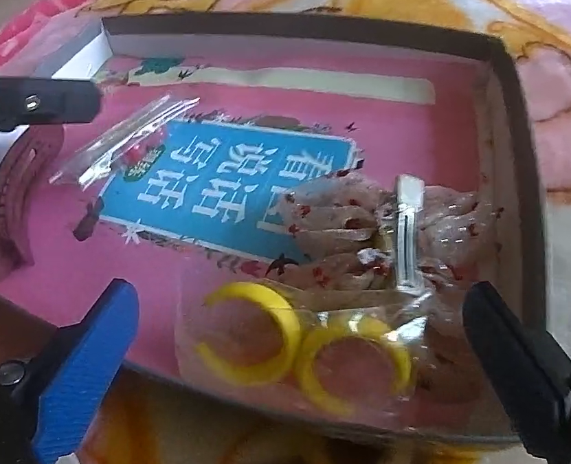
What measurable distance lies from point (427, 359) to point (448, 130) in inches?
5.49

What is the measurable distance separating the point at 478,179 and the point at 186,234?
14.5 centimetres

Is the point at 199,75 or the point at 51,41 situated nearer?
the point at 199,75

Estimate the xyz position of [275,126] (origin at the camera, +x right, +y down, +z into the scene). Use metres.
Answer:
(-0.006, -0.059, 0.234)

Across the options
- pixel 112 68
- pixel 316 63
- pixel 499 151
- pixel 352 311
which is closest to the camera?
pixel 352 311

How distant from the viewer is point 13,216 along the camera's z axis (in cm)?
17.8

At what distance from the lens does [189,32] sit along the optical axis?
27.9 centimetres

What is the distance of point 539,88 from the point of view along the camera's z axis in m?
0.24

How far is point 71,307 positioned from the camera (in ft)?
0.57

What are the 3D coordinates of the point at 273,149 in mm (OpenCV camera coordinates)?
(-7, -44, 222)

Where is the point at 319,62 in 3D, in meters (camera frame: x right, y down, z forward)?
(0.022, -0.112, 0.262)

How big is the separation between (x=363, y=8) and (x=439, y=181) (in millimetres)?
208

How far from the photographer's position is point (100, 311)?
9.5 cm

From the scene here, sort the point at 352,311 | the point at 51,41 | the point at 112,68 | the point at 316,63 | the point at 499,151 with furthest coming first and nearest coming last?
the point at 51,41 > the point at 112,68 > the point at 316,63 > the point at 499,151 > the point at 352,311

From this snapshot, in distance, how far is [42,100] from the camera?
13.4 centimetres

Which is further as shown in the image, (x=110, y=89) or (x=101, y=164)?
(x=110, y=89)

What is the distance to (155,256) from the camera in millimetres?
184

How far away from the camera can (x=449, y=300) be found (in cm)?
13.7

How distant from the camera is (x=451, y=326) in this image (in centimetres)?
13.3

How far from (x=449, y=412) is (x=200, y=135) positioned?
7.52 inches

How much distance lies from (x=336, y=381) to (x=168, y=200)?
0.12 m

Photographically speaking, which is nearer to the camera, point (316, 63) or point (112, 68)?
point (316, 63)

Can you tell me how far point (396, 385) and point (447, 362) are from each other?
20 mm
